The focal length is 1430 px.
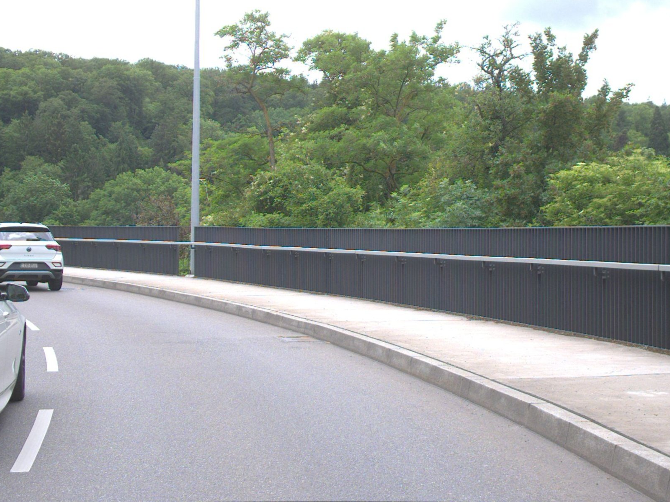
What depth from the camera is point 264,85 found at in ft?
157

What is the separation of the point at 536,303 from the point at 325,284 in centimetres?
1026

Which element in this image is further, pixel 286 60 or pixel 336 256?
pixel 286 60

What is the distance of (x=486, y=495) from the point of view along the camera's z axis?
8.18m

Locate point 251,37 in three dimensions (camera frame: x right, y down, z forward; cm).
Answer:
(-278, -706, 4775)

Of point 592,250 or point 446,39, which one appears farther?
point 446,39

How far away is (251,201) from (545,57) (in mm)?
18143

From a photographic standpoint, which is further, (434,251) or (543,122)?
(543,122)

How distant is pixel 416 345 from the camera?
53.0ft

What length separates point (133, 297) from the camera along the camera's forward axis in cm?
3026

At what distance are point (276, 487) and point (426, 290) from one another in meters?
15.3

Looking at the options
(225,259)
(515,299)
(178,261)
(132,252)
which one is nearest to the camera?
(515,299)

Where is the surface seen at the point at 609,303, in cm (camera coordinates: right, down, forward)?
(321, 61, 1677)

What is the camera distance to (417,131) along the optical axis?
38.6 metres

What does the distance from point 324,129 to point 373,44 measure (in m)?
7.08

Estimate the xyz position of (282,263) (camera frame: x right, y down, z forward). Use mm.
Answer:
(-1179, 285, 31810)

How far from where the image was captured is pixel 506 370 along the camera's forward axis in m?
13.4

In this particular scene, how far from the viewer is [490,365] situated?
45.4 feet

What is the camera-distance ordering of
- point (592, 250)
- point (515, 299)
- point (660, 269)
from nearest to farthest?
1. point (660, 269)
2. point (592, 250)
3. point (515, 299)

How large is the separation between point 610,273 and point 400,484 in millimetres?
8469

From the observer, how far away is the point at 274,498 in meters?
8.18

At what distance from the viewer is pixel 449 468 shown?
9.13 m

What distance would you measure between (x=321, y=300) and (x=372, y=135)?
13.6m
